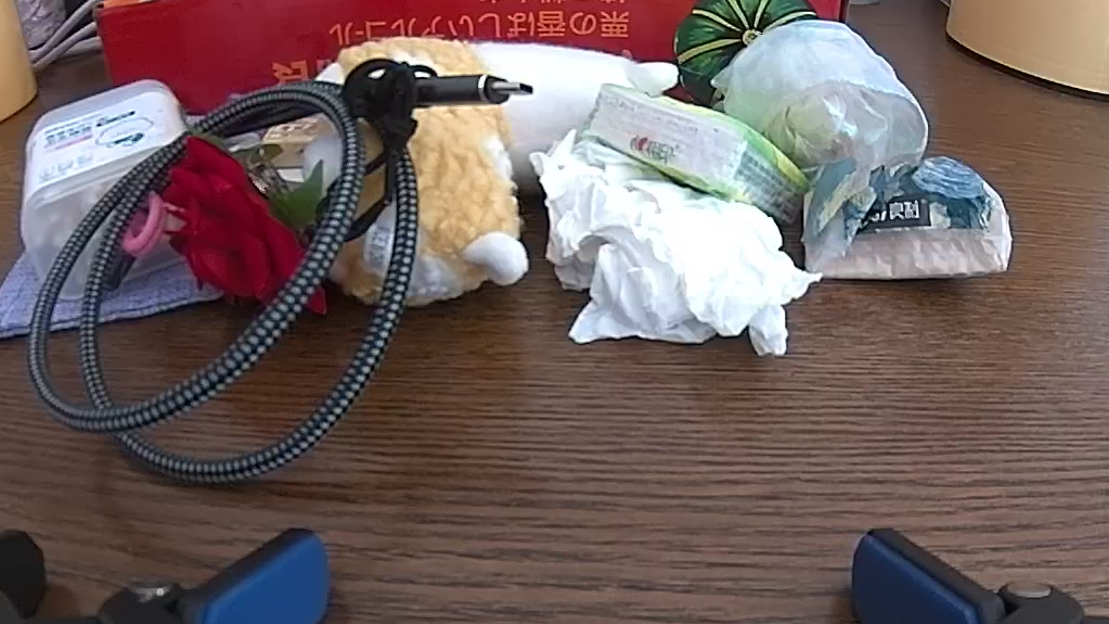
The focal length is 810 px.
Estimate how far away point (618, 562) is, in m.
0.161
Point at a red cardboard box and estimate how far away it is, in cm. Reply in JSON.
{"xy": [255, 10], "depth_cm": 29.3}
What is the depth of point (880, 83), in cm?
24.2
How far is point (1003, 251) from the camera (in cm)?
22.1
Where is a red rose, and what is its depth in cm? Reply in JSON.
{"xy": [231, 240], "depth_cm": 19.6}
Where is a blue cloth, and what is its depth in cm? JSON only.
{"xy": [165, 289], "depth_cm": 23.0}
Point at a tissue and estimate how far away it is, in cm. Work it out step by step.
Position in the image: (665, 259)
Endpoints: (550, 226), (785, 325)
Size in the image = √((785 - 550)² + (325 - 226)²) = 255 px
Physical size ≈ 6.8 cm
Depth = focal length · physical size / size in the image = 810 · 6.8 / 255 = 21.6 cm
